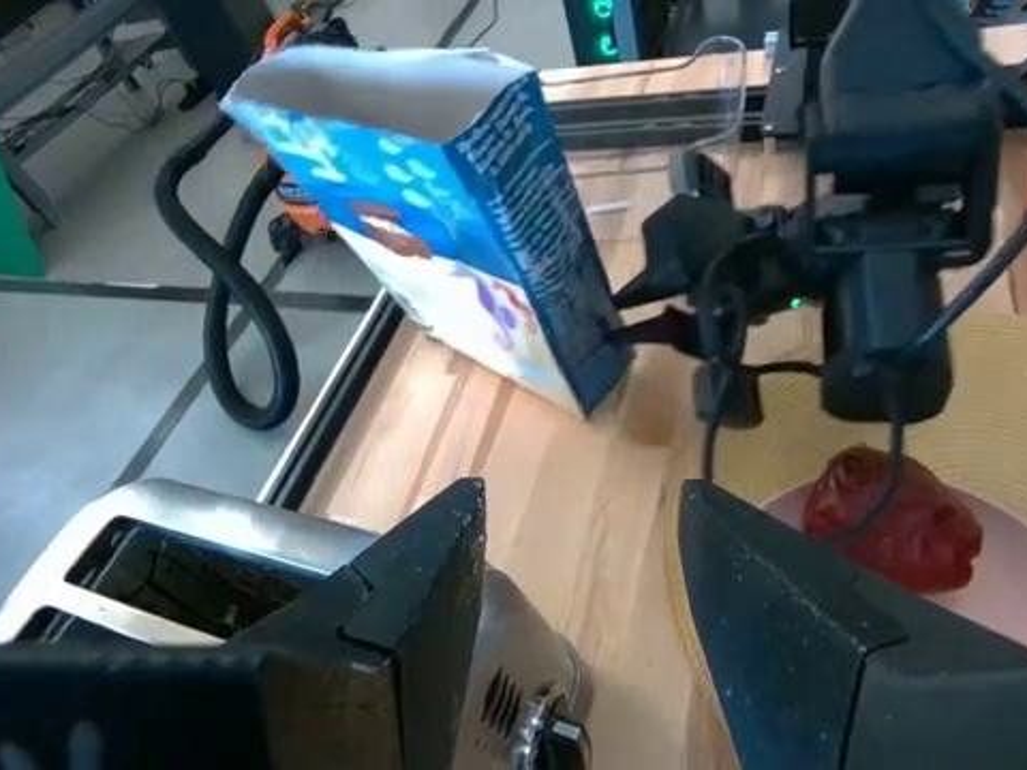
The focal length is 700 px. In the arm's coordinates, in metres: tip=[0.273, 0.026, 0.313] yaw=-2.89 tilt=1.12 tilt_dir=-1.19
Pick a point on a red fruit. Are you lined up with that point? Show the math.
Red fruit: at (916, 546)
Spot straight below the gripper: below the image
Gap right in the image: about 0.123 m
Gap up in the image: about 0.120 m
Image right, in the arm's axes = (cos(yaw), sin(yaw)) = (cos(-2.89), sin(-2.89)) = (-0.969, -0.249)
Image up, in the arm's axes = (-sin(yaw), cos(yaw)) = (0.249, -0.969)
Move = gap right * image right + gap up * image up = 0.123 * (-0.969, -0.249) + 0.120 * (0.249, -0.969) = (-0.089, -0.147) m
New position = tip + move = (0.273, 0.026) + (-0.089, -0.147) = (0.184, -0.121) m
Length of the move = sqrt((-0.089)^2 + (-0.147)^2) = 0.172 m
Lined up (within 0.02 m)? 0.172 >= 0.02, so no
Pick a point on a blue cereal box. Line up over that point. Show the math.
Blue cereal box: at (407, 131)
Spot straight below the gripper: below the image
Gap right in the image: about -0.089 m
Gap up in the image: about 0.275 m
Image right, in the arm's axes = (cos(yaw), sin(yaw)) = (cos(-2.89), sin(-2.89)) = (-0.969, -0.249)
Image up, in the arm's axes = (-sin(yaw), cos(yaw)) = (0.249, -0.969)
Move = gap right * image right + gap up * image up = -0.089 * (-0.969, -0.249) + 0.275 * (0.249, -0.969) = (0.155, -0.244) m
New position = tip + move = (0.273, 0.026) + (0.155, -0.244) = (0.428, -0.218) m
Length of the move = sqrt(0.155^2 + (-0.244)^2) = 0.289 m
Lined up to begin with (within 0.02 m)? 0.289 >= 0.02, so no
